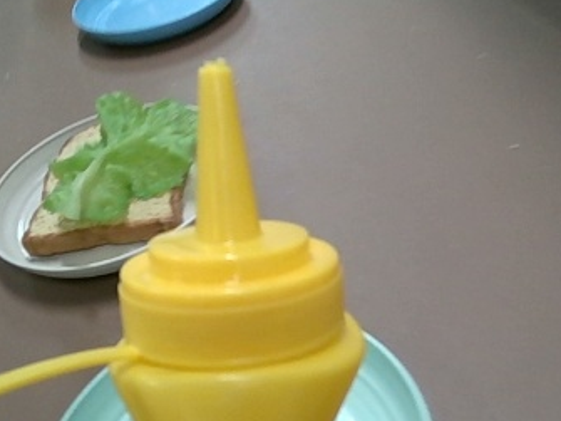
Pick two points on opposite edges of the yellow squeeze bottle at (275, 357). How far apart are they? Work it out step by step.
Actual span ≈ 4.0 cm
Edge pixels: (131, 412), (357, 327)
Span in pixels = √((357 - 131)² + (412 - 327)²) = 241 px
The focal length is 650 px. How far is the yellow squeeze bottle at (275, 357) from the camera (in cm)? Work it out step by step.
Depth = focal length × actual span / span in pixels = 650 × 4.0 / 241 = 10.8 cm
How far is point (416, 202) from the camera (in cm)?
45.2
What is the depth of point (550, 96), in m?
0.510
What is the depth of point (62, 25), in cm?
78.4
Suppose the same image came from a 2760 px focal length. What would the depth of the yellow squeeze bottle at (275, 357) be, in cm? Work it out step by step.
Depth = focal length × actual span / span in pixels = 2760 × 4.0 / 241 = 45.8 cm
